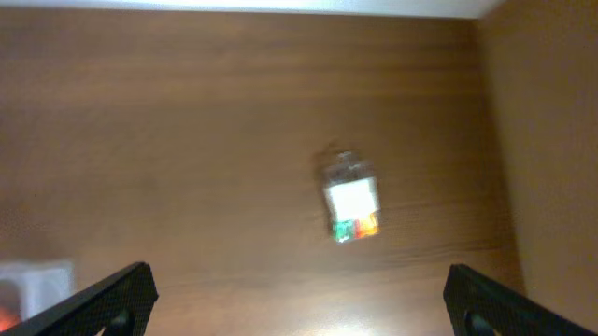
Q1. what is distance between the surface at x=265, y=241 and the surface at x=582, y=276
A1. roughly 46.2 cm

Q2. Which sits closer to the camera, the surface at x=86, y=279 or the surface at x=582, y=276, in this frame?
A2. the surface at x=86, y=279

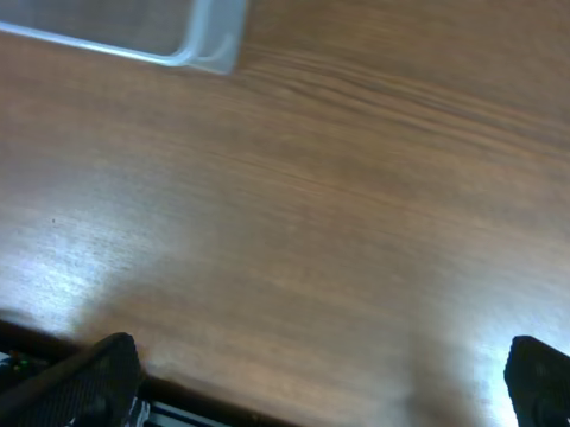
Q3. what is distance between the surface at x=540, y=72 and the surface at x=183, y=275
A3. roughly 37.2 cm

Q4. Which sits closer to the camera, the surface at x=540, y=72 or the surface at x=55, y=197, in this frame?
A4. the surface at x=540, y=72

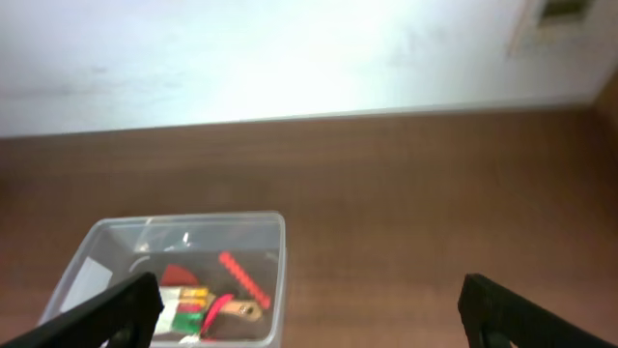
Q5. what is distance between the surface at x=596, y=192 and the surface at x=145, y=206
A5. roughly 85.5 cm

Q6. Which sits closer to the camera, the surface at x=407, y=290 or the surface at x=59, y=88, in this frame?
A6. the surface at x=407, y=290

